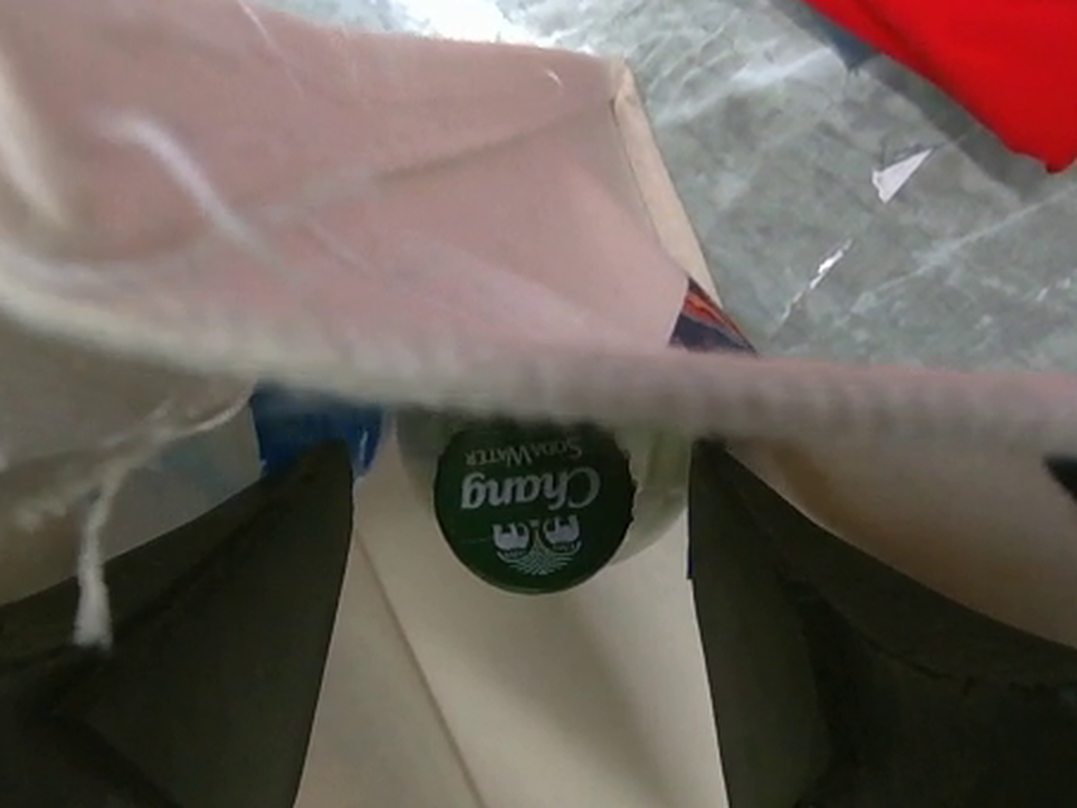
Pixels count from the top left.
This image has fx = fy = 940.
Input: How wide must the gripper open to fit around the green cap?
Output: 27mm
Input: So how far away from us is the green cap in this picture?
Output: 127mm
